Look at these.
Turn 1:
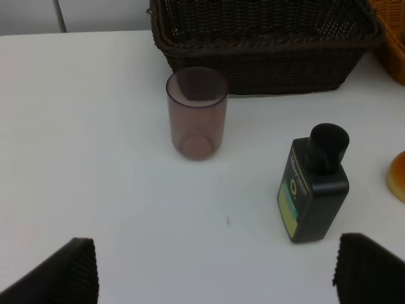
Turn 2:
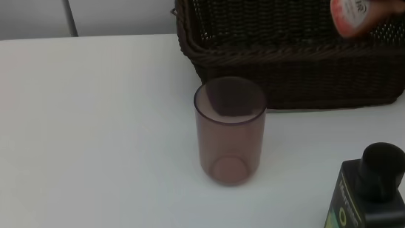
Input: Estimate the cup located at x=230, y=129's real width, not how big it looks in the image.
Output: I'd say 0.063 metres.
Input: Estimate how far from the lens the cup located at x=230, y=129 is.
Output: Close to 0.402 metres.
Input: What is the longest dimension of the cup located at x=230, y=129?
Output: 0.110 metres.
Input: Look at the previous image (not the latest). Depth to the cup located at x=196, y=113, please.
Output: Roughly 0.403 metres from the viewpoint.
